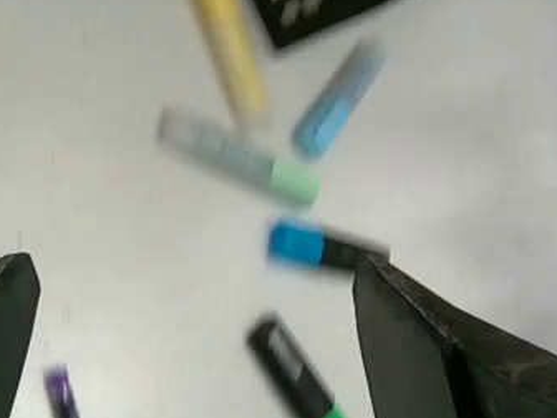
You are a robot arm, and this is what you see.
Q: Given 0.2 m, is the surface at (332, 247) nearer the camera than that?
A: No.
Q: Can you measure the surface at (519, 68) to the surface at (410, 311)? In m, please.
A: In the real scene, the surface at (519, 68) and the surface at (410, 311) are separated by 0.610 m, point to point.
Q: please estimate depth for the surface at (350, 294)
In m, please.
A: The distance from the camera to the surface at (350, 294) comes out to 0.469 m.
Q: Work out how much farther the surface at (519, 68) lies from the camera than the surface at (433, 330) does. In m, please.
A: The distance from the camera to the surface at (519, 68) exceeds that to the surface at (433, 330) by 0.559 m.
Q: Determine whether the surface at (410, 311) is positioned at a distance of less than 0.3 m from the camera.
A: Yes.
Q: I'd like the distance from the camera to the surface at (53, 261). In m, please.
A: The photo places the surface at (53, 261) at a depth of 0.327 m.
